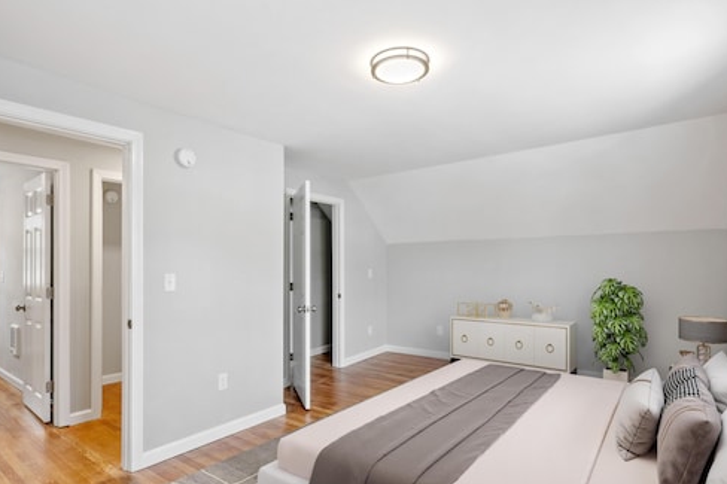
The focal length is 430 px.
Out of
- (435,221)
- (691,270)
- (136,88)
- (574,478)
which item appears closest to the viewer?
(574,478)

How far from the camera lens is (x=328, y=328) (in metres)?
6.38

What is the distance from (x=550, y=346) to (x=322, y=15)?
4101 millimetres

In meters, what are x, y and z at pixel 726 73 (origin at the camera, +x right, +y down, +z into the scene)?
(2.14, -0.99, 2.58)

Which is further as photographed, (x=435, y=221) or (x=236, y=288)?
(x=435, y=221)

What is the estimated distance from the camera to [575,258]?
4.90 meters

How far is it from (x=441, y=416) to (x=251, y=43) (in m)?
2.15

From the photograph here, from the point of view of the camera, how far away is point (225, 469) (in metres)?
2.67

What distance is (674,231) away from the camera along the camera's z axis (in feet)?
14.1

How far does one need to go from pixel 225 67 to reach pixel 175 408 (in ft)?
7.43

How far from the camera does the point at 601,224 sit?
464 cm

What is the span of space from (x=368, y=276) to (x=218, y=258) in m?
3.06

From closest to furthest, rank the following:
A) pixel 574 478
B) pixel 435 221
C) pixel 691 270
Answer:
pixel 574 478 < pixel 691 270 < pixel 435 221

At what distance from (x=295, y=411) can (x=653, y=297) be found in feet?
12.5

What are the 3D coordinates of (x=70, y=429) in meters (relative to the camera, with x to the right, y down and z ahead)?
(-2.36, 1.52, 3.36)

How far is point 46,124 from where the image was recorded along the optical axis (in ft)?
8.08

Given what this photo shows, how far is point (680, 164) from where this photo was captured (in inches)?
149

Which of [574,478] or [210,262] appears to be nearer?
[574,478]

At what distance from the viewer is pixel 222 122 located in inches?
130

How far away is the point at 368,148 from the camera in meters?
4.12

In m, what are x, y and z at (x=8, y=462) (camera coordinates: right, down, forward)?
(-2.38, 1.48, 2.78)

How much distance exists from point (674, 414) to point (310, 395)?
3215mm

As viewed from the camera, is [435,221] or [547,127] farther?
[435,221]
